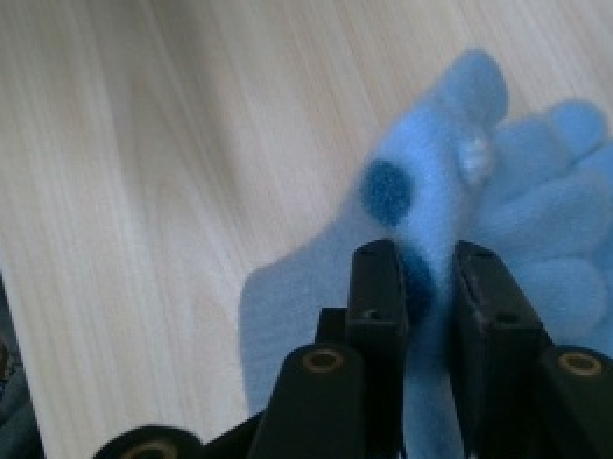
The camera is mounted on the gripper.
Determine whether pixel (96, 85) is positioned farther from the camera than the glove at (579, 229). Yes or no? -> Yes.
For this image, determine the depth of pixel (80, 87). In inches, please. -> 7.9 in.
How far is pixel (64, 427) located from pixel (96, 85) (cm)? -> 12.2 cm.
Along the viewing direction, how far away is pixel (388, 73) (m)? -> 0.173 m.
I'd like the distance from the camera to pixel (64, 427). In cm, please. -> 18.0 cm.
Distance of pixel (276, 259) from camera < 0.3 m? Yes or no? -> Yes.
